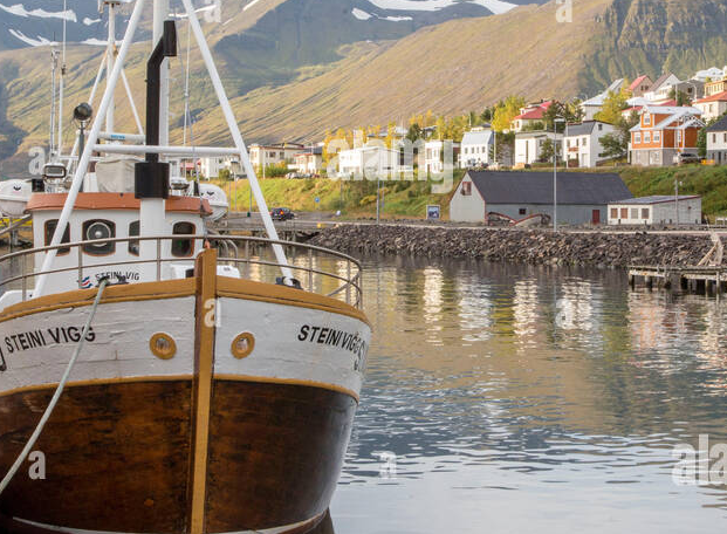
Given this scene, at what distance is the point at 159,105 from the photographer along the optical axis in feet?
52.6

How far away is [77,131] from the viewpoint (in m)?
21.2

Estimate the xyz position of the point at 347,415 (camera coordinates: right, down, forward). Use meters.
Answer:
(-0.21, 1.92, 15.70)

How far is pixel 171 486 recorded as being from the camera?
13.5 meters

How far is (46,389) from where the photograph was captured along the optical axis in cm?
1378

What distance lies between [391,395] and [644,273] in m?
42.1

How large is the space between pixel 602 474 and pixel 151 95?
1125 cm

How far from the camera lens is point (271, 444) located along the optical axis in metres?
14.0

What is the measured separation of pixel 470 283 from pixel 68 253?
54104 mm

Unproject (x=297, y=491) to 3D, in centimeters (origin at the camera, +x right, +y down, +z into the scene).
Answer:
(-80, 274, 1485)

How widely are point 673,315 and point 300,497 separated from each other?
39363 mm

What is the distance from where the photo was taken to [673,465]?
22804 millimetres

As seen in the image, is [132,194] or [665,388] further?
[665,388]

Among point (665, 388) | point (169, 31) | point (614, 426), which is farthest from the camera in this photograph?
point (665, 388)

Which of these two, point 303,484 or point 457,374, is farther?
point 457,374

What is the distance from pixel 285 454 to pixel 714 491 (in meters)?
9.72

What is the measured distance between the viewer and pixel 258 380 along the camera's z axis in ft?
44.6

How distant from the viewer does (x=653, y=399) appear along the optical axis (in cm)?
3020

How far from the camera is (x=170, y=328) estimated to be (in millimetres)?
12971

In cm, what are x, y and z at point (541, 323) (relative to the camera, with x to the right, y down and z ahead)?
(716, 228, 4824)

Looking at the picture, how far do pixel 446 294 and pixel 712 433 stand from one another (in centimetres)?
3708

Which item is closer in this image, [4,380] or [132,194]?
[4,380]

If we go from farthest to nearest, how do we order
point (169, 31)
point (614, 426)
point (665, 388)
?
point (665, 388)
point (614, 426)
point (169, 31)
